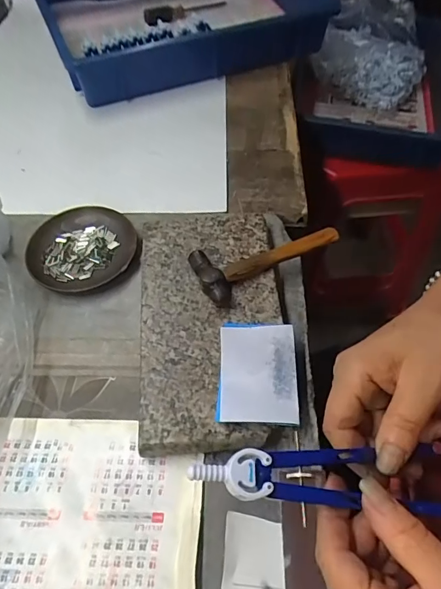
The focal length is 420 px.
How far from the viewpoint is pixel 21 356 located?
388mm

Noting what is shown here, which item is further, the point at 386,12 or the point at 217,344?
the point at 386,12

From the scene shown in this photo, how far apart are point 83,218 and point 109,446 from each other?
0.268 metres

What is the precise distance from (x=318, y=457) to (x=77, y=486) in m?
0.209

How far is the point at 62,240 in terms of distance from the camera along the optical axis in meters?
0.478

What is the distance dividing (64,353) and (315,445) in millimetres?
248

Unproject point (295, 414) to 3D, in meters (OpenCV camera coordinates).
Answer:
(0.059, 0.095, 0.334)

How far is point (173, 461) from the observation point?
13.64 inches

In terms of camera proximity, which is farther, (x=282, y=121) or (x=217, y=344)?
(x=282, y=121)

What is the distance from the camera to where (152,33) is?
760 millimetres

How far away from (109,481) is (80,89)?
0.561m

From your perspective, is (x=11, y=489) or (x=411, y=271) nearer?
(x=11, y=489)

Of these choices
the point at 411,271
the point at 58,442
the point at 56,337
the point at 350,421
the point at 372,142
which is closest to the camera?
the point at 350,421

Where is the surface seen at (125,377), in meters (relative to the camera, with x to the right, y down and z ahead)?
(-0.089, 0.077, 0.393)

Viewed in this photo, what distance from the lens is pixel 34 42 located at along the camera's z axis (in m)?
0.759

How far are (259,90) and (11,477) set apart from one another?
24.26 inches

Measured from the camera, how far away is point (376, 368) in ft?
0.825

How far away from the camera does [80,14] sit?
2.514ft

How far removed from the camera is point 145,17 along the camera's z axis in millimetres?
813

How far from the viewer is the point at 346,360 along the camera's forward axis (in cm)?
26.0

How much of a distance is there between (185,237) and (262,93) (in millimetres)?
342

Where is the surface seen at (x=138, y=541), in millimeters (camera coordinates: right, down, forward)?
(-62, 185, 317)

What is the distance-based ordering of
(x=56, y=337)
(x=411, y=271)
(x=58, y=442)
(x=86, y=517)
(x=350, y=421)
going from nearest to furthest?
(x=350, y=421) < (x=86, y=517) < (x=58, y=442) < (x=56, y=337) < (x=411, y=271)
